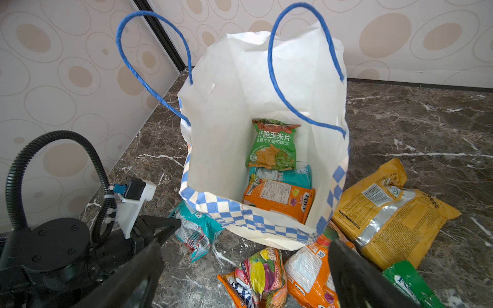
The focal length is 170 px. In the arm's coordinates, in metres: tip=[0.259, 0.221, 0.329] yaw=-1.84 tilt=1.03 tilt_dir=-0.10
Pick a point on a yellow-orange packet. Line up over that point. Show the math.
Yellow-orange packet: at (391, 219)
Spot straight below the gripper: (286, 262)
Error right in the image ≈ 0.197 m
Error up in the image ≈ 0.064 m
Image right, in the arm's axes = (cos(yaw), sin(yaw)) = (cos(-1.84), sin(-1.84)) = (-0.266, -0.964)
Image up, in the arm's axes = (-sin(yaw), cos(yaw)) = (0.964, -0.266)
Move = error right × image right + error up × image up = 0.197 × (-0.266, -0.964) + 0.064 × (0.964, -0.266) = (0.009, -0.207) m
Target = tip + move = (0.259, 0.221) + (0.009, -0.207) = (0.268, 0.014) m
Distance to move = √(0.009² + (-0.207)²) = 0.207 m
Already lined up (within 0.02 m)? 0.207 ≥ 0.02, so no
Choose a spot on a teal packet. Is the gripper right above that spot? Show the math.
Teal packet: at (296, 176)
Spot straight below the gripper: (286, 262)
Error right in the image ≈ 0.043 m
Error up in the image ≈ 0.163 m
Image right, in the arm's axes = (cos(yaw), sin(yaw)) = (cos(-1.84), sin(-1.84)) = (-0.266, -0.964)
Image up, in the arm's axes = (-sin(yaw), cos(yaw)) = (0.964, -0.266)
Move = error right × image right + error up × image up = 0.043 × (-0.266, -0.964) + 0.163 × (0.964, -0.266) = (0.146, -0.085) m
Target = tip + move = (0.259, 0.221) + (0.146, -0.085) = (0.405, 0.136) m
Distance to move = √(0.146² + (-0.085)²) = 0.169 m
Lined up (within 0.02 m)? 0.169 ≥ 0.02, so no
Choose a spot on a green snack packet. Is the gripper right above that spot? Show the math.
Green snack packet: at (273, 153)
Spot straight below the gripper: (286, 262)
Error right in the image ≈ -0.008 m
Error up in the image ≈ 0.227 m
Image right, in the arm's axes = (cos(yaw), sin(yaw)) = (cos(-1.84), sin(-1.84)) = (-0.266, -0.964)
Image up, in the arm's axes = (-sin(yaw), cos(yaw)) = (0.964, -0.266)
Move = error right × image right + error up × image up = -0.008 × (-0.266, -0.964) + 0.227 × (0.964, -0.266) = (0.221, -0.053) m
Target = tip + move = (0.259, 0.221) + (0.221, -0.053) = (0.480, 0.168) m
Distance to move = √(0.221² + (-0.053)²) = 0.227 m
Lined up (within 0.02 m)? 0.227 ≥ 0.02, so no
